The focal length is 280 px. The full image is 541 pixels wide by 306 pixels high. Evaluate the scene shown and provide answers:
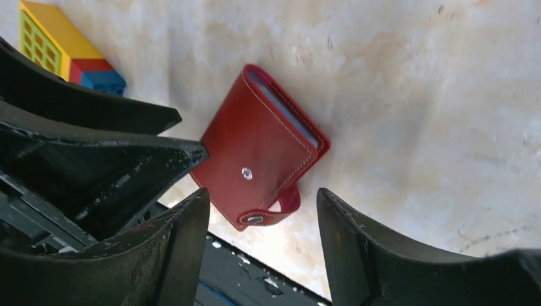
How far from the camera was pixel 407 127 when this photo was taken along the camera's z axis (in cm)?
14.6

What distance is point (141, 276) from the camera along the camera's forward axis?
0.068 m

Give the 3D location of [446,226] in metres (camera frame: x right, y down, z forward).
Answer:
(0.096, 0.039, 0.149)

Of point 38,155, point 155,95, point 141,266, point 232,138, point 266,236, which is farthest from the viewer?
point 155,95

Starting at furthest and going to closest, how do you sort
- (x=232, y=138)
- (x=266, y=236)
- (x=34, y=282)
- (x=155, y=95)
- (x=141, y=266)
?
(x=155, y=95) → (x=266, y=236) → (x=232, y=138) → (x=141, y=266) → (x=34, y=282)

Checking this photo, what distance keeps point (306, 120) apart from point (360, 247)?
0.099 m

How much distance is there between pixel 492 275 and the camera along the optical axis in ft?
0.126

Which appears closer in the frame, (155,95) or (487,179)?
(487,179)

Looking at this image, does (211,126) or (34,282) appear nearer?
(34,282)

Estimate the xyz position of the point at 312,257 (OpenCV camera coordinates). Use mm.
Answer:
(31, 77, 205)

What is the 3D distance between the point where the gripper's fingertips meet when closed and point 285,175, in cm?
2.3

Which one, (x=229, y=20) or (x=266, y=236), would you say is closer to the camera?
(x=229, y=20)

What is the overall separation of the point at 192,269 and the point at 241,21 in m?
0.153

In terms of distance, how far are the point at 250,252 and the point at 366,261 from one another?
0.179m

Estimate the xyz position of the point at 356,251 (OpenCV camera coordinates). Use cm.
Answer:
(2.6, 3.0, 8.5)

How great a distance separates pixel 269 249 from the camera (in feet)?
0.746

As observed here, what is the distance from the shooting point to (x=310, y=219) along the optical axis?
0.197 m

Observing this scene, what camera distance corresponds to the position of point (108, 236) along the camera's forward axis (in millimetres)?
154

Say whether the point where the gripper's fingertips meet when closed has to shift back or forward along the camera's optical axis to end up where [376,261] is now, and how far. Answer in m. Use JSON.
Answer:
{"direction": "back", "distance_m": 0.079}

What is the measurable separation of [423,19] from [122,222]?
0.190m

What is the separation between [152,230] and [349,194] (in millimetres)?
124

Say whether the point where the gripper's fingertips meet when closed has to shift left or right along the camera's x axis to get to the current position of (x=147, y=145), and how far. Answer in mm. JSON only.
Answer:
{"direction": "left", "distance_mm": 63}

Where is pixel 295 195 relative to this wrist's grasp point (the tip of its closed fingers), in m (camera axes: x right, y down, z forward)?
(0.021, 0.007, 0.039)

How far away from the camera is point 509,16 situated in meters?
0.113

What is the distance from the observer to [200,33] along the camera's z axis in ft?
0.666

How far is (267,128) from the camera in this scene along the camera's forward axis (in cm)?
16.4

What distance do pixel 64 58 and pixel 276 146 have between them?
0.234 metres
